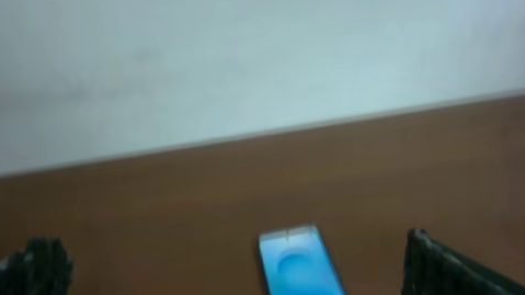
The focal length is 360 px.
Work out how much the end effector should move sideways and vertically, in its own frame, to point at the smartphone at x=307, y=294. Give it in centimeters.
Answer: 7.2 right and 24.3 down
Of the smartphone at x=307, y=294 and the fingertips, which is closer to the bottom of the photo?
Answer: the smartphone at x=307, y=294
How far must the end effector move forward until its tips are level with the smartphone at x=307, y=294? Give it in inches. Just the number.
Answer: 7.2
